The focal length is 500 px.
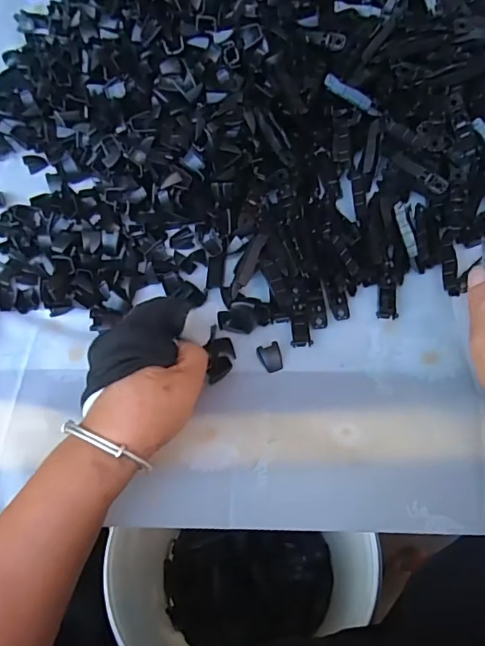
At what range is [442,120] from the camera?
459 mm

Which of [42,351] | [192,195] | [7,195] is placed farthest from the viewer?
[7,195]

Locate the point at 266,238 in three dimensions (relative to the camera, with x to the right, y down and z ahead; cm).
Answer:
(2.2, -7.4, 44.4)

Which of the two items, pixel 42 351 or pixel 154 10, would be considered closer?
pixel 42 351

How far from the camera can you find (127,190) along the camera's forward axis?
496 millimetres

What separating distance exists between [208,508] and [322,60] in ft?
1.430

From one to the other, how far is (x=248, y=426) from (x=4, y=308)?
9.77 inches

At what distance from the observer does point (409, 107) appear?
488 millimetres

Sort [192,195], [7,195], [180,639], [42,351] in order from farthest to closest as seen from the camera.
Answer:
[180,639], [7,195], [192,195], [42,351]

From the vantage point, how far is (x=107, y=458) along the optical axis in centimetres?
30.2

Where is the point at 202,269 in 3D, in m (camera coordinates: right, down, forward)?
(-0.035, -0.048, 0.464)

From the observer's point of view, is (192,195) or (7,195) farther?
(7,195)

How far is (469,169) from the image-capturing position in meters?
0.465

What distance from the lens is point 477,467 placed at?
33.6 centimetres

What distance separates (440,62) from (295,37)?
0.148m

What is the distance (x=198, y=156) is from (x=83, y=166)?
0.128 metres

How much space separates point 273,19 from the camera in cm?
52.4

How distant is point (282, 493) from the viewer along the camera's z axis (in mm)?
334

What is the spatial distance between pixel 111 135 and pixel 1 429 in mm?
310

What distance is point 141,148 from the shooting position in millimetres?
503

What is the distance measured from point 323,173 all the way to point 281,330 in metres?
0.191

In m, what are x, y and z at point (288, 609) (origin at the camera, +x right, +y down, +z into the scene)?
(0.067, 0.422, 0.695)

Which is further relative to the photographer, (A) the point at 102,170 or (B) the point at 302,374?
(A) the point at 102,170
